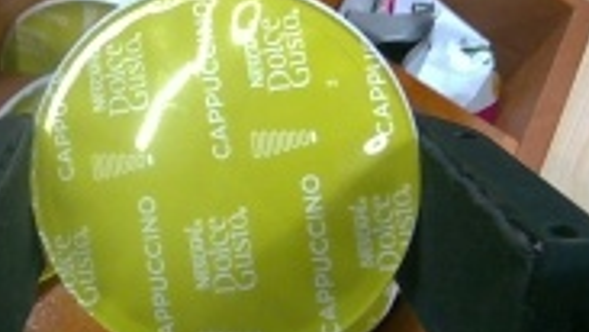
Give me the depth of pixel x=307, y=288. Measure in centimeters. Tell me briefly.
9.4 centimetres from the camera.
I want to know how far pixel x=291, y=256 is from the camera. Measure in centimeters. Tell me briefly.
9.3 centimetres from the camera.
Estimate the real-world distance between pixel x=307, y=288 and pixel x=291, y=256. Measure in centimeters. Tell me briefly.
0.5 centimetres or so.
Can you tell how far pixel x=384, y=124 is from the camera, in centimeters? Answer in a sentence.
That's 9.4 centimetres.
